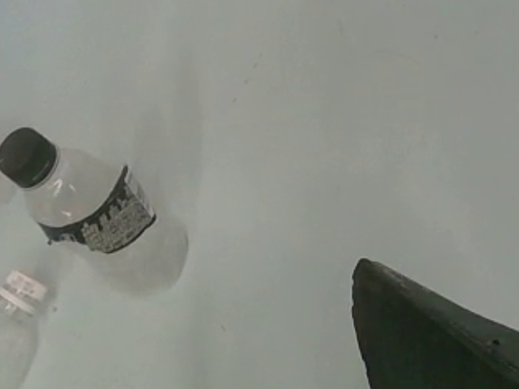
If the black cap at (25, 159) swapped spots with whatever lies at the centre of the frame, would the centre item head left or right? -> Left.
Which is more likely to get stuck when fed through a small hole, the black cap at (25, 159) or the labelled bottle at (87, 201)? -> The labelled bottle.
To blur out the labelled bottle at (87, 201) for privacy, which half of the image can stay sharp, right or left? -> Right.
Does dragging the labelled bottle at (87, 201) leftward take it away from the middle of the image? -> Yes.
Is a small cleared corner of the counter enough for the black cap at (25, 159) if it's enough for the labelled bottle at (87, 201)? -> Yes.
